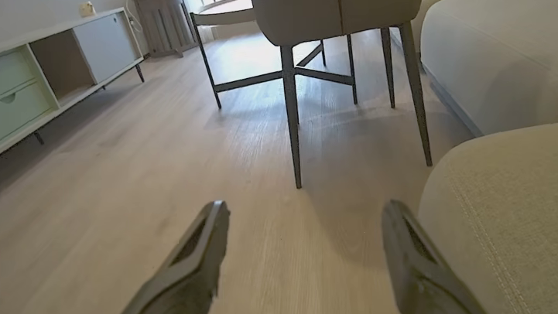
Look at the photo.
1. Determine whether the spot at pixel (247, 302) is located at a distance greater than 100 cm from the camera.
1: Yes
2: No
2: No
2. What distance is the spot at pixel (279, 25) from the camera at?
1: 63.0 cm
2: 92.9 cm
2: 92.9 cm
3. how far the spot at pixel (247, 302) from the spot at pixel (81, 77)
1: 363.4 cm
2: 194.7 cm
2: 194.7 cm
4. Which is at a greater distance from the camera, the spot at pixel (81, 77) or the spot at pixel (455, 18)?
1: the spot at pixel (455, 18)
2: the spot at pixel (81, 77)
2: the spot at pixel (81, 77)
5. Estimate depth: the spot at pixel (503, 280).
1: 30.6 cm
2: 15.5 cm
1: 30.6 cm
